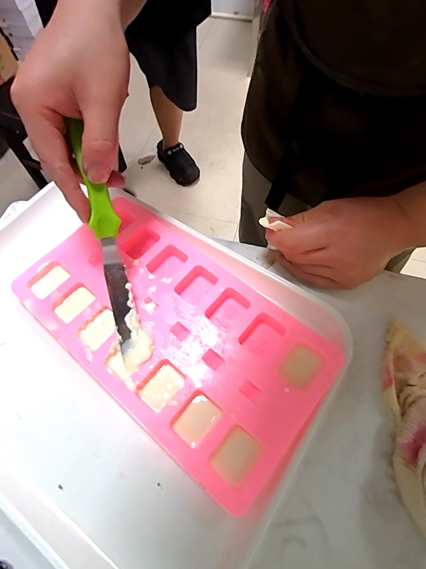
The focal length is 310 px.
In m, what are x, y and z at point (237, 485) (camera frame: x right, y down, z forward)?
(0.017, 0.144, 0.224)

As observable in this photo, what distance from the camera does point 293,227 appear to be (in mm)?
283

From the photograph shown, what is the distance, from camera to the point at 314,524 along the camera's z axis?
0.763 ft

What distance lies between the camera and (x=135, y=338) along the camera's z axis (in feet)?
0.894

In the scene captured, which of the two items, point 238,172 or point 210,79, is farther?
point 210,79

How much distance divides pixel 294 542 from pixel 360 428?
9.8 centimetres

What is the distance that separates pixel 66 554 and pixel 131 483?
5.9cm

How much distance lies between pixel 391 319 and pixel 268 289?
4.72 inches

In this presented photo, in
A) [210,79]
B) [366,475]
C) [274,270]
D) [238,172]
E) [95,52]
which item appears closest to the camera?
[95,52]

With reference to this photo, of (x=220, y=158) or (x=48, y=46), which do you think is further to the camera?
(x=220, y=158)

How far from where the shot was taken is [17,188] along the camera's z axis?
5.468 ft

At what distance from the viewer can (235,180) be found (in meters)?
1.552

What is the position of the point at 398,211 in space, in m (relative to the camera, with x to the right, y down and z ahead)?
(0.174, -0.068, 0.292)

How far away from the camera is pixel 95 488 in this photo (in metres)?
0.244

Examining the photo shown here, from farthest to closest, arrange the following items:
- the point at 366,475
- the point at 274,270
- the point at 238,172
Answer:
1. the point at 238,172
2. the point at 274,270
3. the point at 366,475

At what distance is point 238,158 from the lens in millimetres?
1608

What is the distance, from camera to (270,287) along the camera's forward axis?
0.308 meters

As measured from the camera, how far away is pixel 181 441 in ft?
0.797

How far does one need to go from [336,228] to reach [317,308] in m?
0.076

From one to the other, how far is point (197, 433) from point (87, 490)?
0.312 feet

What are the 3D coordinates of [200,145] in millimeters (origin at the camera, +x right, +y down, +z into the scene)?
(-68, -732, 1655)

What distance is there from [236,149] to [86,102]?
1.560 meters

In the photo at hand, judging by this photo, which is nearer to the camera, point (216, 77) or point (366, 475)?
point (366, 475)
